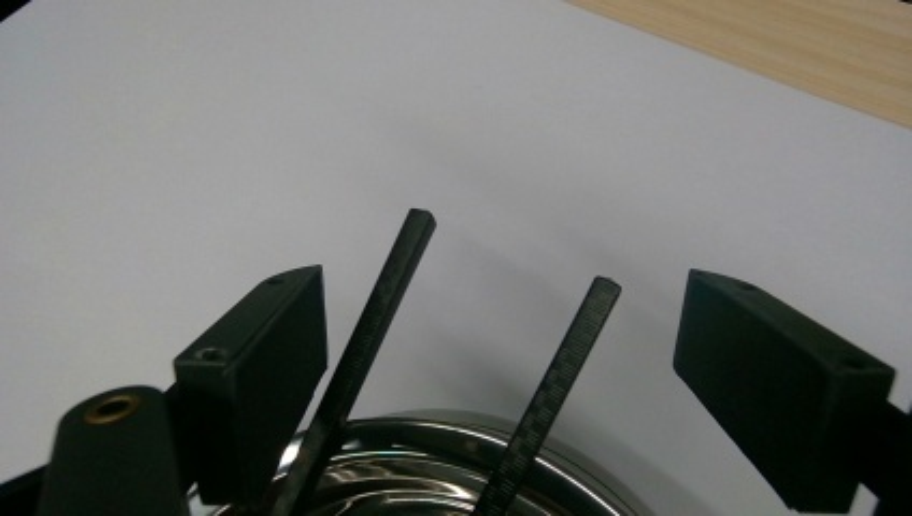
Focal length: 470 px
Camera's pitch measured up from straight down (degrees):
25°
